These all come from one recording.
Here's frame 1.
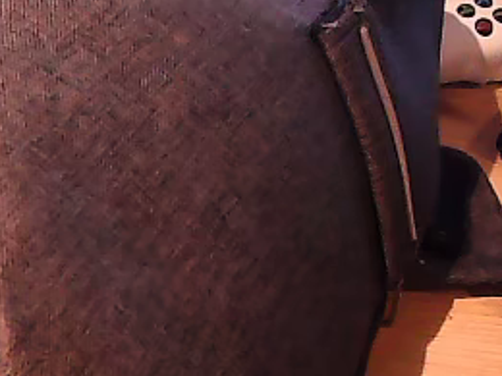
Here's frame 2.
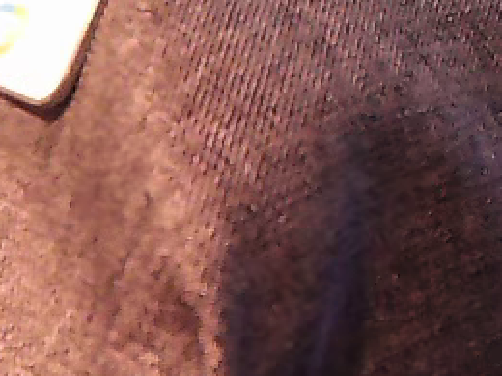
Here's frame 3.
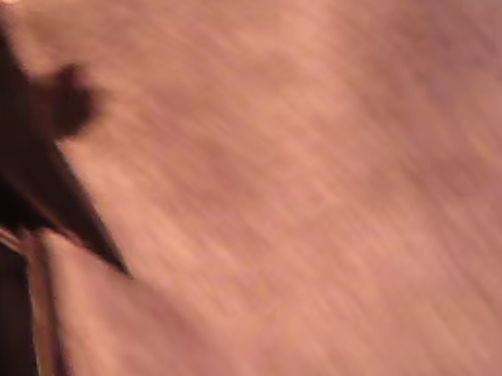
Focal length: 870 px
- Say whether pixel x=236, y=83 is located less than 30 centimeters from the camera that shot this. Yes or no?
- Yes.
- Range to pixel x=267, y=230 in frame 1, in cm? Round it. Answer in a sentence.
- The camera sees pixel x=267, y=230 in frame 1 at a depth of 27 centimeters.
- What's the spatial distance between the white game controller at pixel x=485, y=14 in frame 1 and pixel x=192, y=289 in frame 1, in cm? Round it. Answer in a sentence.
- The distance separating the white game controller at pixel x=485, y=14 in frame 1 and pixel x=192, y=289 in frame 1 is roughly 37 centimeters.
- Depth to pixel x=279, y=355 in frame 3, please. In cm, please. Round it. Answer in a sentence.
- The range from the camera to pixel x=279, y=355 in frame 3 is 20 centimeters.
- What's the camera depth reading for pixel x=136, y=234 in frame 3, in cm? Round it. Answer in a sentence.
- Measured from the camera, pixel x=136, y=234 in frame 3 is 21 centimeters away.
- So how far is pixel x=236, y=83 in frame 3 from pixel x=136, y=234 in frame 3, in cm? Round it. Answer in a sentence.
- Measured point to point, pixel x=236, y=83 in frame 3 and pixel x=136, y=234 in frame 3 are 5 centimeters apart.
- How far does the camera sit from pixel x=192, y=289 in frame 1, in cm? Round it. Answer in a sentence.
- The picture puts pixel x=192, y=289 in frame 1 at a depth of 24 centimeters.
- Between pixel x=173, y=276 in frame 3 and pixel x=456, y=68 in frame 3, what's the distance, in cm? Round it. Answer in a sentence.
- The distance separating pixel x=173, y=276 in frame 3 and pixel x=456, y=68 in frame 3 is roughly 10 centimeters.
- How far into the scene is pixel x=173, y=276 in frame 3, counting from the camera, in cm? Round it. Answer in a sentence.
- The depth of pixel x=173, y=276 in frame 3 is 21 centimeters.
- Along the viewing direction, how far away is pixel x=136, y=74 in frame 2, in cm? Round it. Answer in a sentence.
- The depth of pixel x=136, y=74 in frame 2 is 13 centimeters.
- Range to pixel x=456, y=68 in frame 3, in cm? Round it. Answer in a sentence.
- Pixel x=456, y=68 in frame 3 has a depth from the camera of 25 centimeters.
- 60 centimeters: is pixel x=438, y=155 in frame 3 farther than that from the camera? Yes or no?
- No.
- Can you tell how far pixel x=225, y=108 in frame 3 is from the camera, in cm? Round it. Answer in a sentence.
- Pixel x=225, y=108 in frame 3 is at a depth of 23 centimeters.
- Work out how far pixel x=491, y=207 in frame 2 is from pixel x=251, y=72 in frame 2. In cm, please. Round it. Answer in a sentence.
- Pixel x=491, y=207 in frame 2 and pixel x=251, y=72 in frame 2 sit about 5 centimeters from each other.
